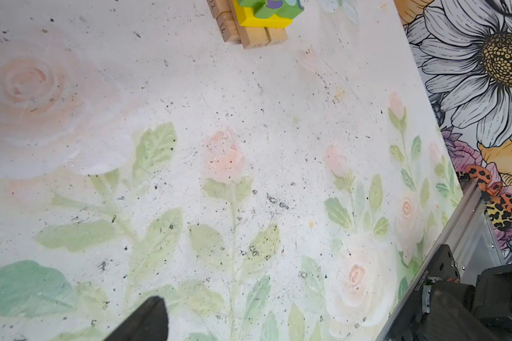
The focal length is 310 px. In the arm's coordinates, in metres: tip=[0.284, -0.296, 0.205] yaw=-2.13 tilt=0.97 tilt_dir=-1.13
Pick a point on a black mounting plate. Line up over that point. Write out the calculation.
Black mounting plate: at (424, 280)
Where the gripper would land: (142, 272)
Gap right in the picture ≈ 0.401 m
Gap up in the picture ≈ -0.033 m
Picture right, in the arm's axes = (cos(yaw), sin(yaw)) = (cos(-2.13), sin(-2.13)) = (-0.531, -0.848)
Picture up, in the arm's axes = (-sin(yaw), cos(yaw)) = (0.848, -0.531)
Move = gap right × picture right + gap up × picture up = 0.401 × (-0.531, -0.848) + (-0.033) × (0.848, -0.531) = (-0.241, -0.323) m
New position = tip + move = (0.284, -0.296) + (-0.241, -0.323) = (0.043, -0.619) m
Distance to move = √((-0.241)² + (-0.323)²) = 0.403 m
Lined up to begin with (within 0.02 m)? 0.403 ≥ 0.02, so no
